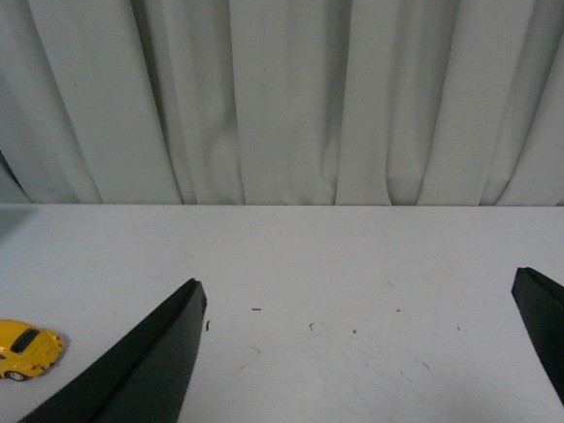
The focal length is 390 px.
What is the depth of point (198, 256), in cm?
51.4
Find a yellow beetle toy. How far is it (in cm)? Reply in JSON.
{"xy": [28, 348], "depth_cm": 34.3}
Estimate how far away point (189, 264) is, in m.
0.501
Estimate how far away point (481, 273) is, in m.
0.483
